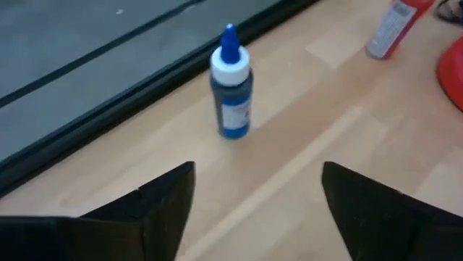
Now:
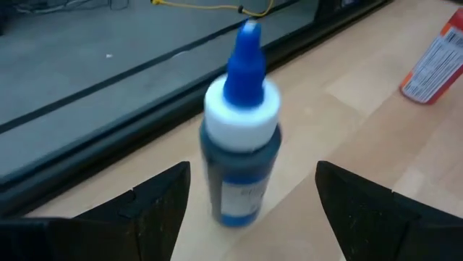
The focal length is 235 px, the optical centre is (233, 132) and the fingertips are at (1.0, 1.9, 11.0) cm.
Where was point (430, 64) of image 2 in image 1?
[384, 26]
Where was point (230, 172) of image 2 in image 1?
[226, 98]
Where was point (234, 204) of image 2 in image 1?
[230, 120]
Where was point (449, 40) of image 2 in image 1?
[394, 9]
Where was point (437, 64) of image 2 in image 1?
[388, 27]
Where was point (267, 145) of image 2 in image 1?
[245, 81]
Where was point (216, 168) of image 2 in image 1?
[218, 97]
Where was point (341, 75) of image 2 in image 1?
[321, 35]
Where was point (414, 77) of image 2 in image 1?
[374, 37]
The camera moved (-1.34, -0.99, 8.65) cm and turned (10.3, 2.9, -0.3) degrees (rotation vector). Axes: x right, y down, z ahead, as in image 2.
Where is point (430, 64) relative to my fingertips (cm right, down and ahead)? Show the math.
Match in image 1: (384, 26)
Lens distortion: small
Without the rotation = (384, 26) rotated by (-10.3, -2.9, 0.3) degrees = (360, 76)
Shift in x = 360 - 430 = -70 px
Pixels from centre = 360 - 233 = 127 px
Depth = (focal length * move right - pixels from centre * move ahead) / shift = (235 * (-1.34) - 127 * 8.65) / (-70) = (-314.9 - 1098.55) / (-70) = -1413.45 / (-70) = 20.2 cm
Right of the camera ~ 17.2 cm
Down from the camera ~ -6.0 cm
From the fingertips = (right, down, depth) - fingertips = (17.2, -6.0, 20.2) - (1.0, 1.9, 11.0) = (16.2, -7.9, 9.2) cm
Is that point where the fingertips would close? no
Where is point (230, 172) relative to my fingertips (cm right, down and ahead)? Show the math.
Match in image 1: (226, 98)
Lens distortion: small
Without the rotation = (226, 98) rotated by (-10.3, -2.9, 0.3) degrees = (214, 140)
Shift in y = 140 - 172 = -32 px
Pixels from centre = 140 - 132 = 8 px
Depth = (focal length * move down - pixels from centre * move ahead) / shift = (235 * (-0.99) - 8 * 8.65) / (-32) = (-232.65 - 69.2) / (-32) = -301.85 / (-32) = 9.4 cm
Right of the camera = (x - centre x) * depth / focal length = (230 - 233) * 9.4 / 235 = -0.1 cm
Down from the camera = (y - centre y) * depth / focal length = (172 - 132) * 9.4 / 235 = 1.6 cm
From the fingertips = (right, down, depth) - fingertips = (-0.1, 1.6, 9.4) - (1.0, 1.9, 11.0) = (-1.1, -0.3, -1.6) cm
Is that point where the fingertips would close? yes
